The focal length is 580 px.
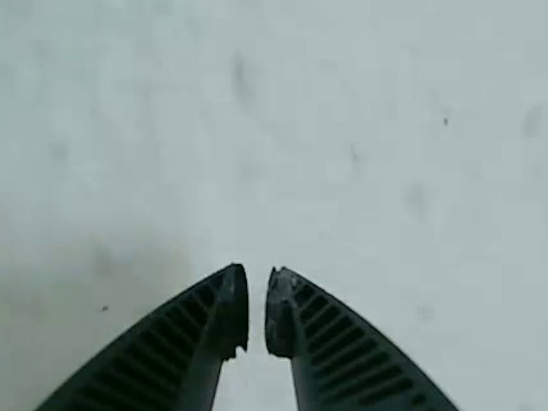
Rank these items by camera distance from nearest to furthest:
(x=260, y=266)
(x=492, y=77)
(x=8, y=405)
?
1. (x=8, y=405)
2. (x=260, y=266)
3. (x=492, y=77)

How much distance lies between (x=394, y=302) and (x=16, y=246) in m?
0.104

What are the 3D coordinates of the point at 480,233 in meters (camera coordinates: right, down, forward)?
(0.066, 0.009, 0.185)

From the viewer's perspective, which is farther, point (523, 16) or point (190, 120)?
point (523, 16)

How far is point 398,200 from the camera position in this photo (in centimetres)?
17.6

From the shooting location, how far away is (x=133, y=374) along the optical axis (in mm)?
97

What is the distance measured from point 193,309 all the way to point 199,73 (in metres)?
0.070

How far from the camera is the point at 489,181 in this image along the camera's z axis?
0.620 feet

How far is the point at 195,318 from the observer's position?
11.6 centimetres

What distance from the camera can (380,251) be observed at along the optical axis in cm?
17.1

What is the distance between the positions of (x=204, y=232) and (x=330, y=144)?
0.046m

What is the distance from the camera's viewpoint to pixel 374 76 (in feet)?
0.585

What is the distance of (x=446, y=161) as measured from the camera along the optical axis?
184 mm

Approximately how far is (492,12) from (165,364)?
0.163 meters

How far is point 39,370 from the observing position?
0.134m

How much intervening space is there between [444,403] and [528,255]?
11.7 centimetres

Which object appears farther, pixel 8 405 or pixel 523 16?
pixel 523 16

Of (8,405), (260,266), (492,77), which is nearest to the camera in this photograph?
(8,405)

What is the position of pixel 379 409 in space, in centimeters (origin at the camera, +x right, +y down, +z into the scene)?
(1.6, 3.1, 8.9)

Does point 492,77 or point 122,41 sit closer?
point 122,41

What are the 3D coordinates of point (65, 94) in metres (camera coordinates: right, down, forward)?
(-0.052, -0.028, 0.145)

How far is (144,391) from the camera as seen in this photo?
0.094 metres

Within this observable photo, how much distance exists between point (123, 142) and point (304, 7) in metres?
0.068
